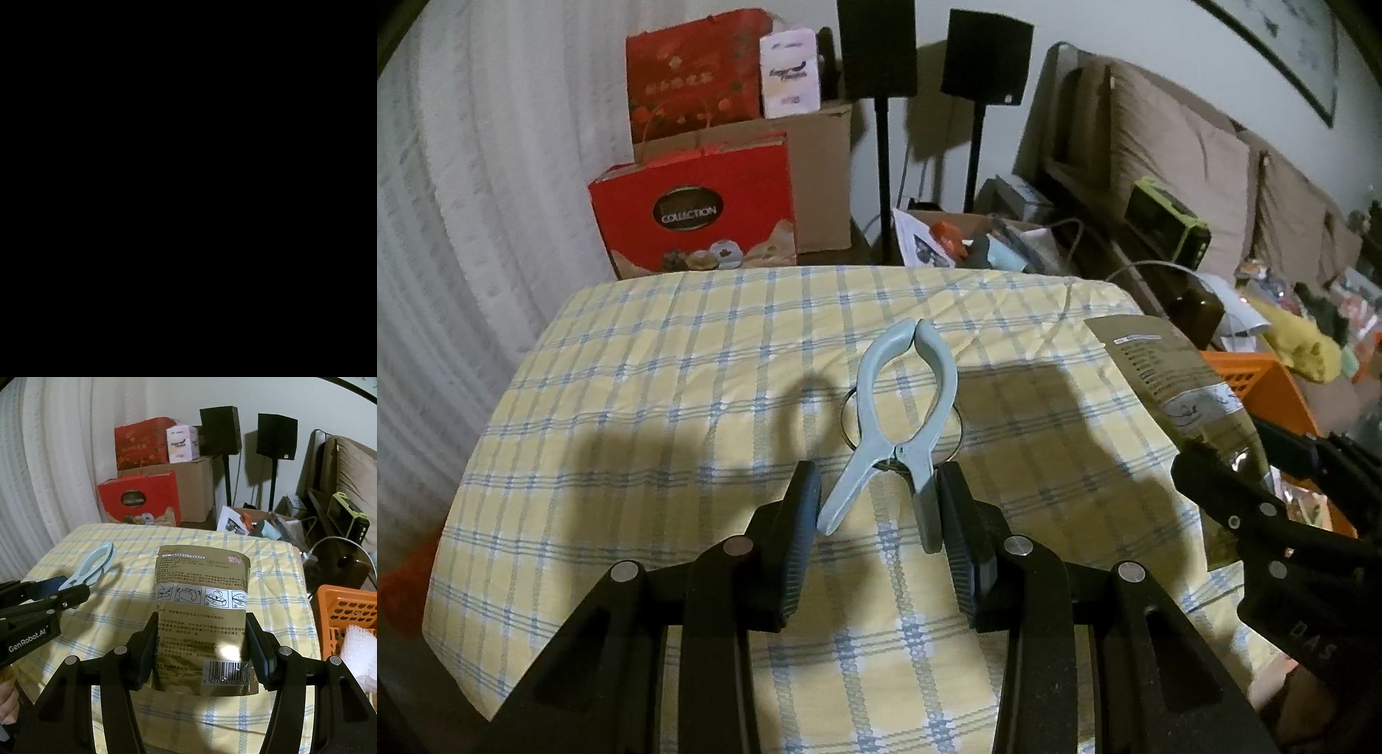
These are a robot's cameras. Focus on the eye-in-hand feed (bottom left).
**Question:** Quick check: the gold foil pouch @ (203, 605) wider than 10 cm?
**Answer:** no

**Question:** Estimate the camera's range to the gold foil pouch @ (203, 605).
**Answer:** approximately 11.4 cm

